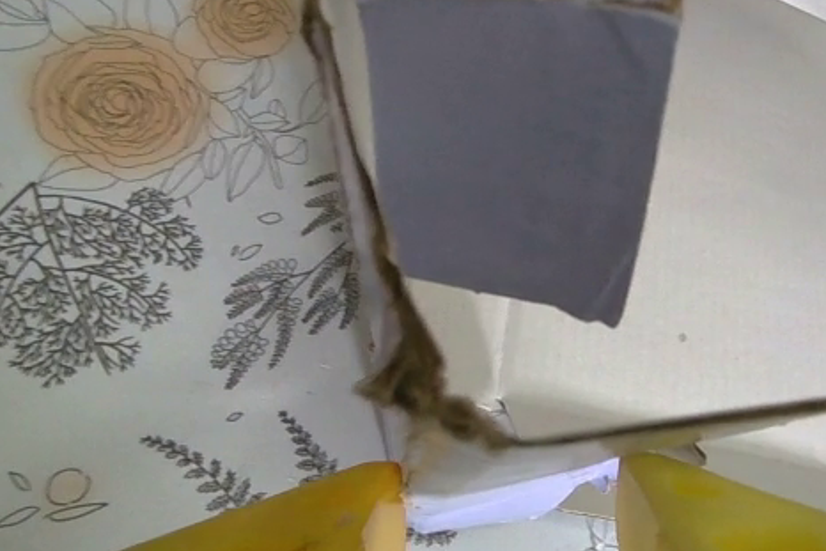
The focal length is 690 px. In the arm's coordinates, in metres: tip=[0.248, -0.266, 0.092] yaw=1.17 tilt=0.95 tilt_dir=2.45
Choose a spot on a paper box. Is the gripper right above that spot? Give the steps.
Paper box: pixel (782, 300)
Where the gripper would land: (389, 525)
Offset right in the image: about 0.127 m
Offset up in the image: about 0.070 m
Image right, in the arm's axes = (cos(yaw), sin(yaw)) = (cos(1.17), sin(1.17)) = (0.390, 0.921)
Image up, in the arm's axes = (-sin(yaw), cos(yaw)) = (-0.921, 0.390)
Move = offset right * image right + offset up * image up = 0.127 * (0.390, 0.921) + 0.070 * (-0.921, 0.390) = (-0.015, 0.144) m
New position = tip + move = (0.248, -0.266) + (-0.015, 0.144) = (0.233, -0.122) m
Length of the move = sqrt((-0.015)^2 + 0.144^2) = 0.145 m
Lined up (within 0.02 m)? 0.145 >= 0.02, so no
